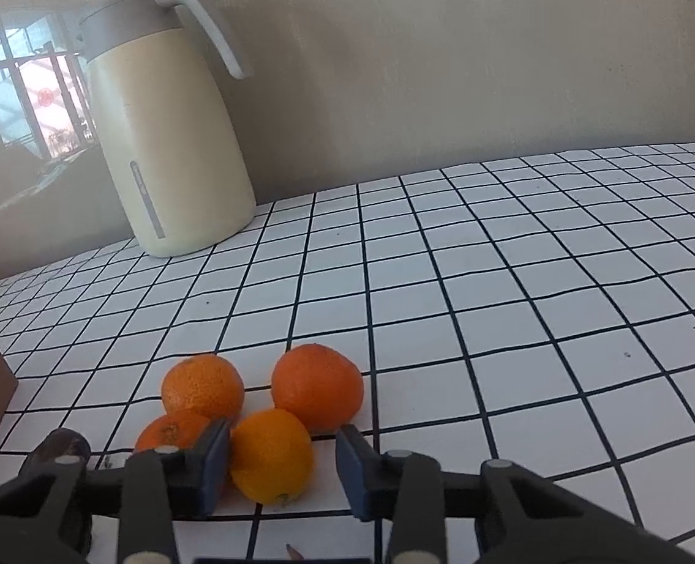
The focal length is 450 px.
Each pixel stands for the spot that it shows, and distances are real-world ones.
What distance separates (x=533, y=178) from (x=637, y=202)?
0.368 ft

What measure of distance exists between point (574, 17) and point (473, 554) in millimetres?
549

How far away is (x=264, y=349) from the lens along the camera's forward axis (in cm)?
25.8

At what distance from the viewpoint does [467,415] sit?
185 mm

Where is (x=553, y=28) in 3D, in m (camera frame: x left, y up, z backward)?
(-0.247, 0.295, -0.432)

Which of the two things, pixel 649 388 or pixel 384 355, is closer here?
pixel 649 388

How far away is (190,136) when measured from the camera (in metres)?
0.384

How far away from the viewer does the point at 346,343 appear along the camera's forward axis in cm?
24.9

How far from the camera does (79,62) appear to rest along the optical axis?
449 mm

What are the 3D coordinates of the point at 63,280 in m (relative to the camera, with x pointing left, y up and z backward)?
(0.323, 0.008, -0.454)

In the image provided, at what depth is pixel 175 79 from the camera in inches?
14.35

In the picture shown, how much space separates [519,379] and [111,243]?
54.7 centimetres

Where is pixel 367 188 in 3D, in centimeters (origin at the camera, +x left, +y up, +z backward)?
(-2.2, 9.9, -47.6)

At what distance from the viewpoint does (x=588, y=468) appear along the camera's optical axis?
14.5 cm

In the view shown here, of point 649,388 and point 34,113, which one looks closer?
point 649,388

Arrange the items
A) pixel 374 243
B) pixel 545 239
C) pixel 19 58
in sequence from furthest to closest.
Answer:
1. pixel 19 58
2. pixel 374 243
3. pixel 545 239

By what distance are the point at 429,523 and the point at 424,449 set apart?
0.369ft

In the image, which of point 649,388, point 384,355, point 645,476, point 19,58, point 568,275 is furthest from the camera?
point 19,58

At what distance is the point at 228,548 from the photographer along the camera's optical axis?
0.475 ft

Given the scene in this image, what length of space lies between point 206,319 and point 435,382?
0.171m

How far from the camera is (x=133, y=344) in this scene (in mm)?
295

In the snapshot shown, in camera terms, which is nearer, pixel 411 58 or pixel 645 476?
pixel 645 476

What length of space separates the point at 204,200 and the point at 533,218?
287mm
